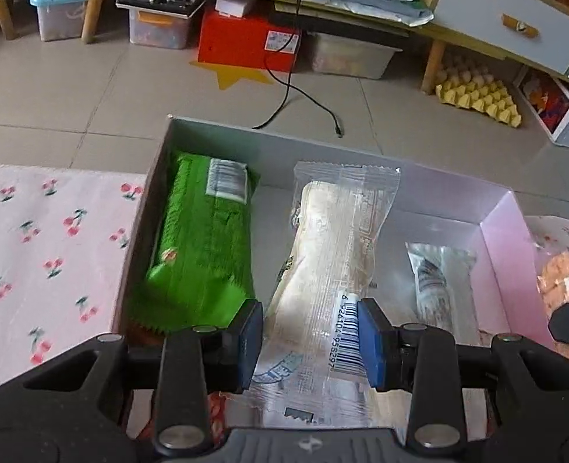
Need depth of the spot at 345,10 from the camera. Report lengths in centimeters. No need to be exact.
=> 84 centimetres
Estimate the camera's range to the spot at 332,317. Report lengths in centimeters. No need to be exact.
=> 15 centimetres
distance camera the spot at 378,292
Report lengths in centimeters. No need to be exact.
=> 26 centimetres
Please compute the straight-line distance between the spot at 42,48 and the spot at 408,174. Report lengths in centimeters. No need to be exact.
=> 96 centimetres
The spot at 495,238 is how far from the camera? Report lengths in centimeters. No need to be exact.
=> 30 centimetres
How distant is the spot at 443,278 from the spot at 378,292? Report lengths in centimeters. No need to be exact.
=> 4 centimetres
